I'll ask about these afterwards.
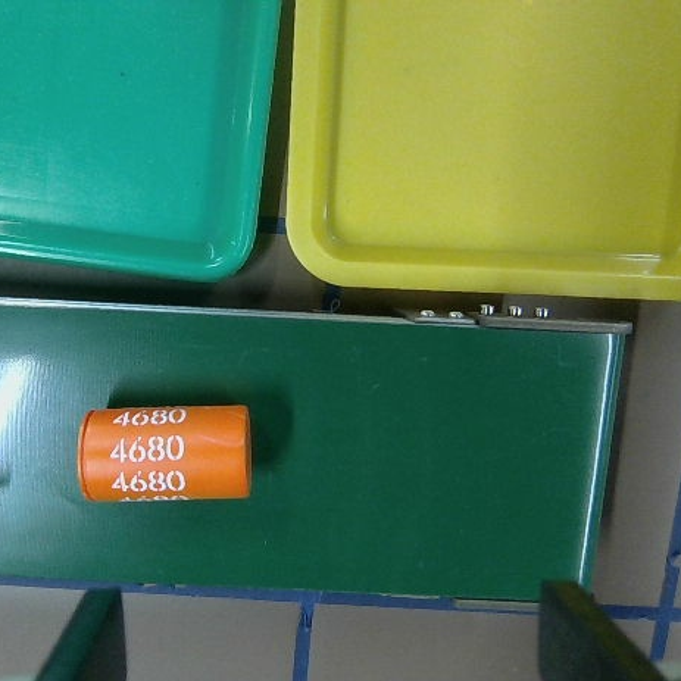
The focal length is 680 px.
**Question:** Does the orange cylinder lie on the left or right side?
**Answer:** left

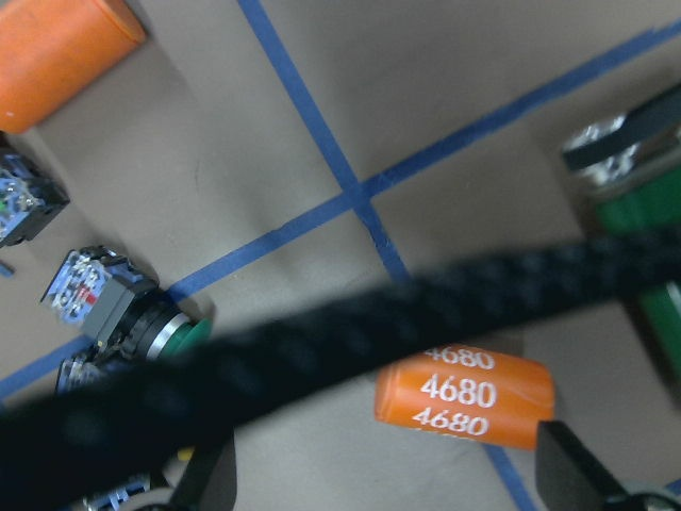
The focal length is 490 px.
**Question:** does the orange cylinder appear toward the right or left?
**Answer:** right

